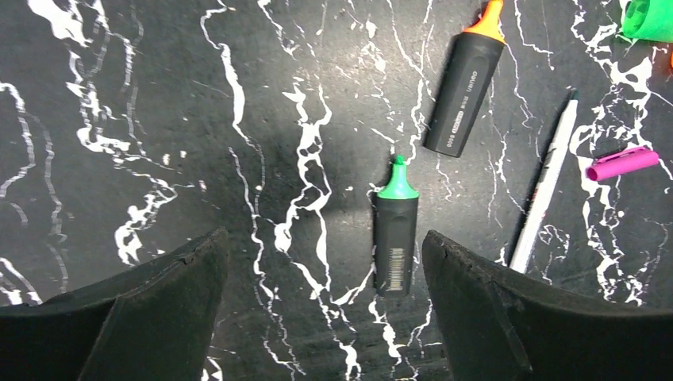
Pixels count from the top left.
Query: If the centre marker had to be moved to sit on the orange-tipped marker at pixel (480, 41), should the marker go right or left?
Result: right
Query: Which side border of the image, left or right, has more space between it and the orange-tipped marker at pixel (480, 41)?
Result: left
